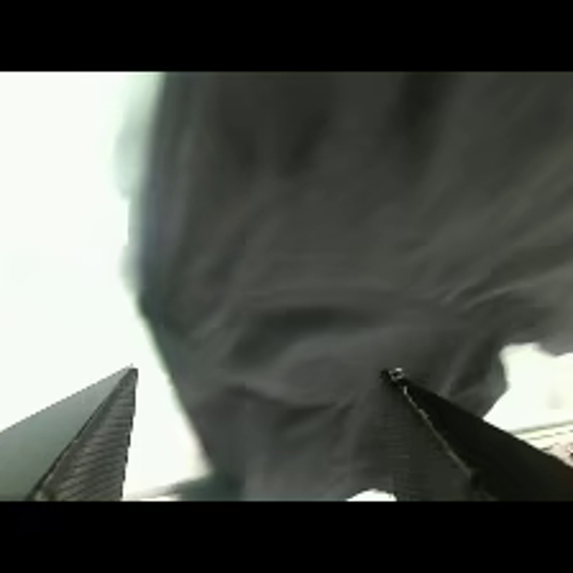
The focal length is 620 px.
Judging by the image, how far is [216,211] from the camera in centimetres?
18.2

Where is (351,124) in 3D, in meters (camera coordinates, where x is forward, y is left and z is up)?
(0.181, -0.025, 0.051)

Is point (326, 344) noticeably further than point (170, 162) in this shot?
Yes

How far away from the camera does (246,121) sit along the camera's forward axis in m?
0.163

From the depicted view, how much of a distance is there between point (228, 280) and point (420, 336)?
0.456 feet

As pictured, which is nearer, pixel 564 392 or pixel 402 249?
pixel 402 249

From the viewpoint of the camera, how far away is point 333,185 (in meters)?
0.197

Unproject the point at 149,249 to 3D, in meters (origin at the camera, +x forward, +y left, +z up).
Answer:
(0.184, 0.035, 0.014)

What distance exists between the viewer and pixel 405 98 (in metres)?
0.183

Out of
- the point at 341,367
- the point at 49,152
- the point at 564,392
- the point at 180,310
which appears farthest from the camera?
the point at 564,392

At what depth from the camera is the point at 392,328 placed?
291mm

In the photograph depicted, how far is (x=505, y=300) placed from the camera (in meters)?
0.325

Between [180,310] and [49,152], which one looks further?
[180,310]

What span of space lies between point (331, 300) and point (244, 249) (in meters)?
0.060

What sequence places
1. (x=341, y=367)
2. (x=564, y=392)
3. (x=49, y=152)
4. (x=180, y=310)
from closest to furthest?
(x=49, y=152) < (x=180, y=310) < (x=341, y=367) < (x=564, y=392)

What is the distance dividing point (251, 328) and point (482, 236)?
0.354ft

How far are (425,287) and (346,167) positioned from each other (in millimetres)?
101

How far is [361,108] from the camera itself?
17.8 cm

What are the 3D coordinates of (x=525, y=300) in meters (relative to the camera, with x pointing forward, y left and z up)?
(0.338, -0.142, -0.002)

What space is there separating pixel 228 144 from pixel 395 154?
0.062 metres

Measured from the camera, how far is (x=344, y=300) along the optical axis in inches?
9.92

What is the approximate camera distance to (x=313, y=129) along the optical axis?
0.175 m

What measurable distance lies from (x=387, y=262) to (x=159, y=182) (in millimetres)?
111
